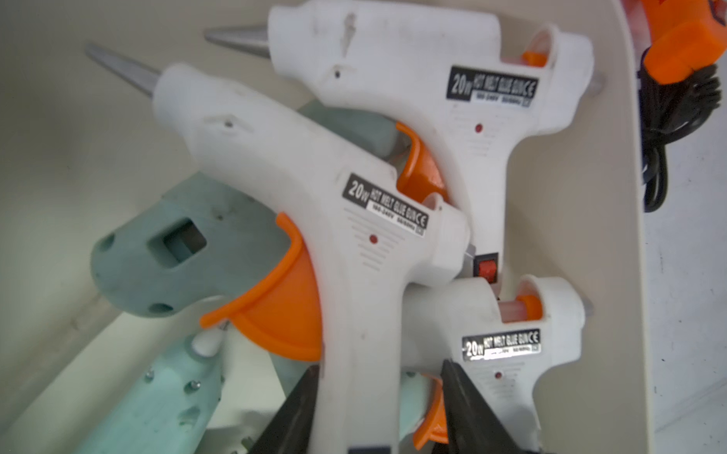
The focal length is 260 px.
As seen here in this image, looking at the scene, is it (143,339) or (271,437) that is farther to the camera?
(143,339)

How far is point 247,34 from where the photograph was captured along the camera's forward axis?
87mm

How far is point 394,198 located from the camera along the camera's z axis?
74 millimetres

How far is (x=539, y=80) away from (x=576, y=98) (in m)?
0.014

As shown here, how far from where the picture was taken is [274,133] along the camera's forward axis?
0.235 ft

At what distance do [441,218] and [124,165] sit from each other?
0.147m

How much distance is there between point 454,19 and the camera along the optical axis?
0.075 metres

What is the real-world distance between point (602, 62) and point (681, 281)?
18.8cm

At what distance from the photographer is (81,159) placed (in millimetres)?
126

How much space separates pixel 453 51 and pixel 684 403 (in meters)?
0.283

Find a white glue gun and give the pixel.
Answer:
(315, 219)

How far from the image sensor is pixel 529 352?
8.2 cm

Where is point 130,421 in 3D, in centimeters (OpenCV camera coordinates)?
(-9.4, 7.4, 11.0)

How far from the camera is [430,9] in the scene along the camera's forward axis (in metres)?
0.075

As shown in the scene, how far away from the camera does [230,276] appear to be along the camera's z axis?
0.323 ft

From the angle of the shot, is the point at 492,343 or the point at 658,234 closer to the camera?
the point at 492,343

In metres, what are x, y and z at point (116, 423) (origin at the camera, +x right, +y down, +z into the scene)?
(-0.099, 0.074, 0.110)

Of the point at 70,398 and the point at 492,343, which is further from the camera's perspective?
the point at 70,398
